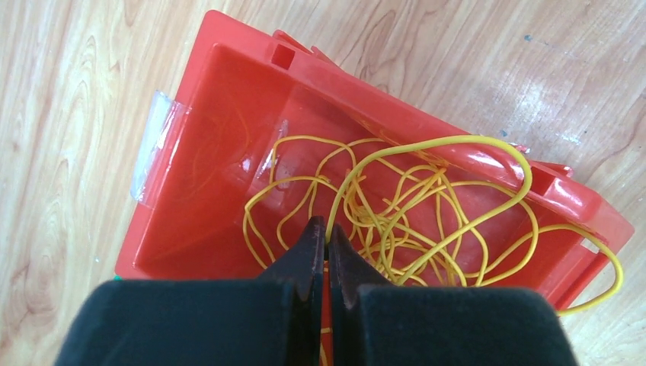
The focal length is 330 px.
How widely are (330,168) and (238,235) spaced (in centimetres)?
6.7

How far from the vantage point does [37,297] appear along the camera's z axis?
28.4cm

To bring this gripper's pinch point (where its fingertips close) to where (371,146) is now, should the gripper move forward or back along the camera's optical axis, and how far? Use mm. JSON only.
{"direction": "forward", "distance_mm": 30}

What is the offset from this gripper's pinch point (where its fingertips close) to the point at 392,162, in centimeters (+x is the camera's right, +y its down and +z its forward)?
(3.5, -3.2, 2.7)

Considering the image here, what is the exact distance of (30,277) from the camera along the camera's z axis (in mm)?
282

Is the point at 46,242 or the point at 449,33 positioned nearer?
the point at 449,33

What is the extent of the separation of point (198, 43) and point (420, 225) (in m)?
0.134

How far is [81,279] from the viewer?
266mm

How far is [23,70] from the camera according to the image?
24.7cm

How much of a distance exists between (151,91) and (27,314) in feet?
0.801

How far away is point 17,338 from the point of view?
0.300 metres

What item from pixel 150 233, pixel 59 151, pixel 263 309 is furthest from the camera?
pixel 59 151

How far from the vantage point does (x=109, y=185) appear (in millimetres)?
242

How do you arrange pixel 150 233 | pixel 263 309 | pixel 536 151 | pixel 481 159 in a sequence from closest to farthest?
pixel 263 309 → pixel 481 159 → pixel 150 233 → pixel 536 151

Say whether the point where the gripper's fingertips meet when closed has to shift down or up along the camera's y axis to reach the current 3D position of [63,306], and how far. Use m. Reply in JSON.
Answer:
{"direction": "down", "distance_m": 0.083}

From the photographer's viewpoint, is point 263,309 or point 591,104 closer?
point 263,309

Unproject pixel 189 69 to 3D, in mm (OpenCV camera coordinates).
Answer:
(-51, -43, 121)

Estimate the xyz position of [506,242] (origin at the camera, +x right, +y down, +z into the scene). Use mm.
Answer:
(89, 28, 163)

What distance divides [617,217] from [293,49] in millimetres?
122

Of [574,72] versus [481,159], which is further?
[574,72]

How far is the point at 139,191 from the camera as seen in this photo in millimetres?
135

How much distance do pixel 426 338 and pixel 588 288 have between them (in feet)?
0.608

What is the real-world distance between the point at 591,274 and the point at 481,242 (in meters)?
0.044

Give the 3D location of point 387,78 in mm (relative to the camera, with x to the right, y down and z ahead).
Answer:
(31, -58, 176)

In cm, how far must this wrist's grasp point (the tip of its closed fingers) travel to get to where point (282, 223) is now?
5.5

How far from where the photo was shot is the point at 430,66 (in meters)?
0.170

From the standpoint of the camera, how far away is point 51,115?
24.6cm
